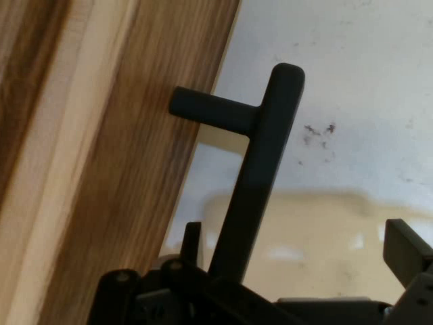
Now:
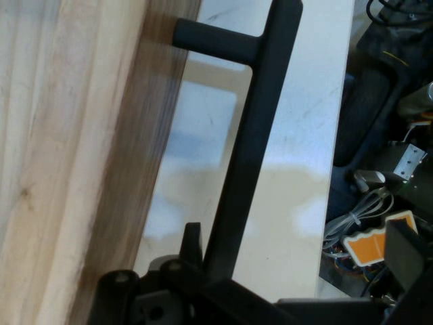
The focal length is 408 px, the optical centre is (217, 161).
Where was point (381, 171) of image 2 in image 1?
out of view
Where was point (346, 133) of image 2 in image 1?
out of view
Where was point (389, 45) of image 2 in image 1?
out of view
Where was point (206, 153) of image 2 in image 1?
out of view
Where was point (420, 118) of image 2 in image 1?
out of view
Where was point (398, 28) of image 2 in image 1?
out of view
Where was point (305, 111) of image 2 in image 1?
out of view
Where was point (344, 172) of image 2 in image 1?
out of view
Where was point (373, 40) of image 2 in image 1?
out of view
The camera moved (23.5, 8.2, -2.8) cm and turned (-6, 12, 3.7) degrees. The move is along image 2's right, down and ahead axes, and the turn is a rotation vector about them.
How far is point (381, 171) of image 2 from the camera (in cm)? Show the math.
In image 1: out of view, so can't triangulate
Estimated depth ≈ 87.6 cm
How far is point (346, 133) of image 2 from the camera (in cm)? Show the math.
In image 1: out of view, so can't triangulate
Estimated depth ≈ 110.8 cm
